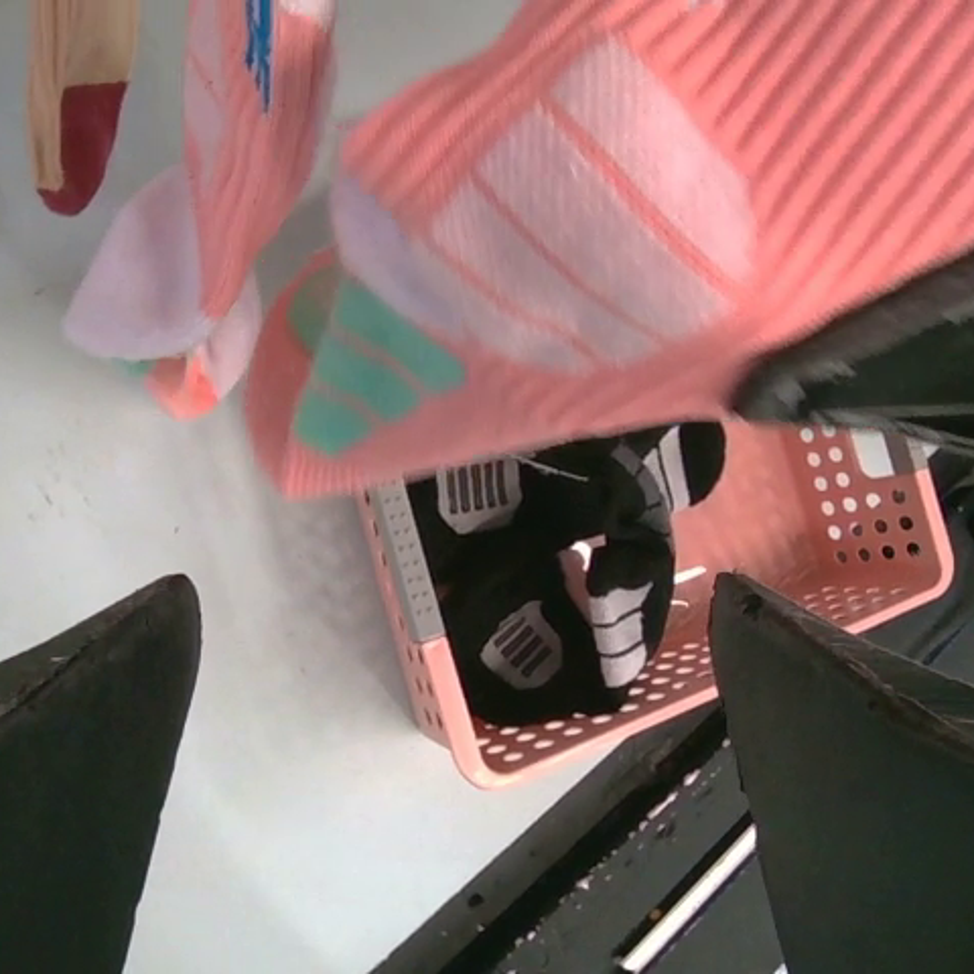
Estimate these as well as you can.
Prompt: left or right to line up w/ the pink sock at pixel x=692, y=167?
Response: right

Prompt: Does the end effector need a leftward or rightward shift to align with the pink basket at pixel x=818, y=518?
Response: right

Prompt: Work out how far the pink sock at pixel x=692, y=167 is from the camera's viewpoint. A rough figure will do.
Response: approximately 0.13 meters

